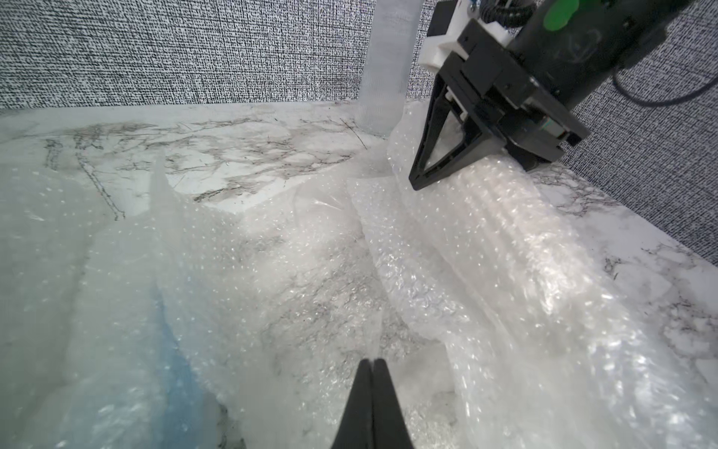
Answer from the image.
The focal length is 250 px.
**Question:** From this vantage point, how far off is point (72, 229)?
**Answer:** I'd say 175 mm.

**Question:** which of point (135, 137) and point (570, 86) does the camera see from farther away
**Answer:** Looks like point (135, 137).

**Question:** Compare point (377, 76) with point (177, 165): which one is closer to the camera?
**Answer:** Should be point (177, 165).

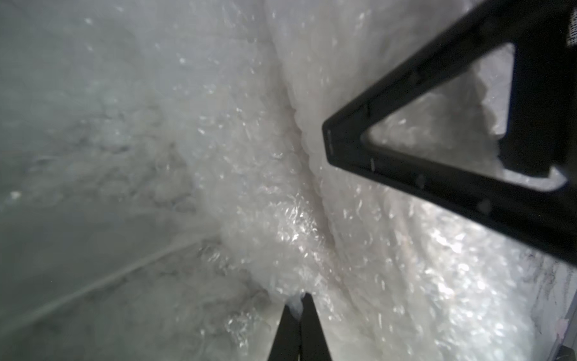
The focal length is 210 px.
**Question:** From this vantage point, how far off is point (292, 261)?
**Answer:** I'd say 110 mm.

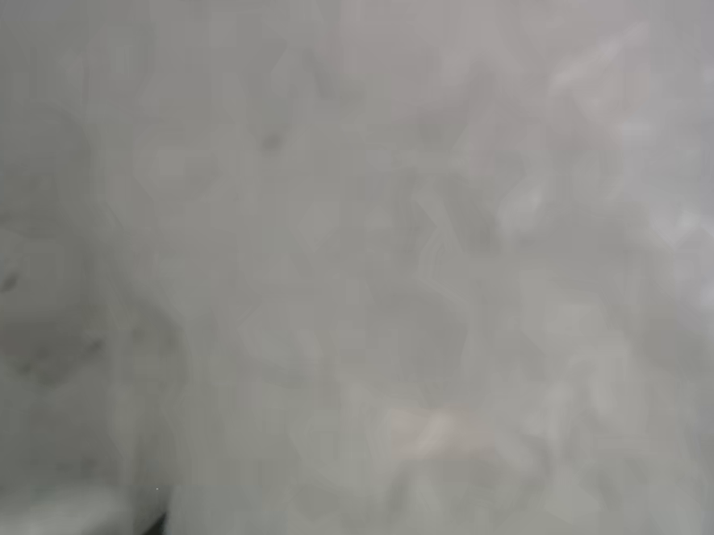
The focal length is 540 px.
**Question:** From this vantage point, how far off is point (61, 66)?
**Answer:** I'd say 84 mm.

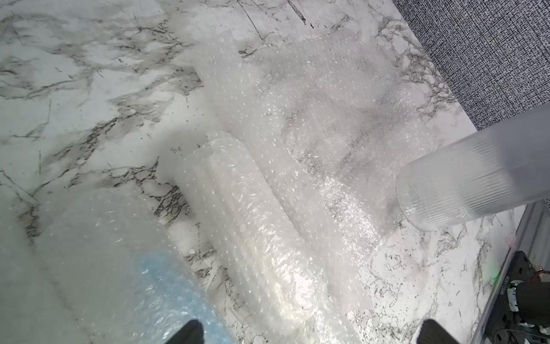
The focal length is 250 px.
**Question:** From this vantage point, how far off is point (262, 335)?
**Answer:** I'd say 239 mm.

